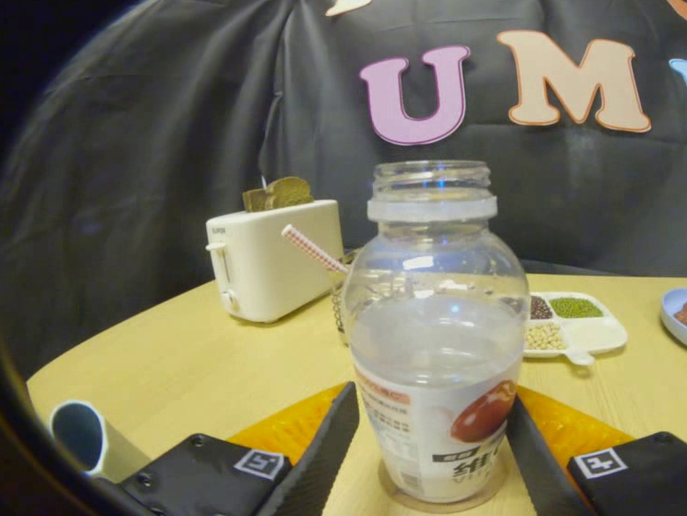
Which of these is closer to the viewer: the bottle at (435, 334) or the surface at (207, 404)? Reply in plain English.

That's the bottle at (435, 334).

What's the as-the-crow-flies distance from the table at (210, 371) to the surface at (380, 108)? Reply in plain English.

Straight line: 0.748m.

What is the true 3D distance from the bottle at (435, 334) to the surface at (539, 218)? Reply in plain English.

Approximately 0.605m.

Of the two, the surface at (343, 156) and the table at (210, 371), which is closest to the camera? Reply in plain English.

It's the table at (210, 371).

